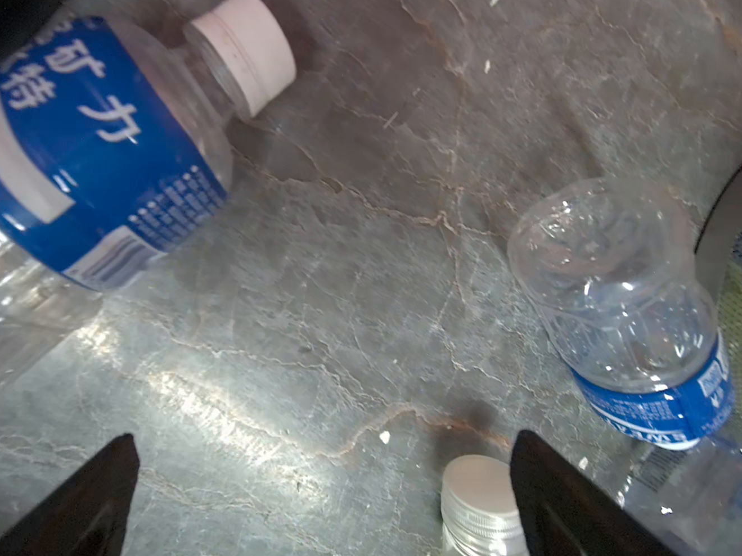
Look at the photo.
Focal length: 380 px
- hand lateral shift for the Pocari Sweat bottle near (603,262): 10.5 cm right
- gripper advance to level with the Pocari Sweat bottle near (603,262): 6.0 cm
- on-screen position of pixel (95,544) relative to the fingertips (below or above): below
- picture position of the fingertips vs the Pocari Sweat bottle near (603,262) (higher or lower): lower
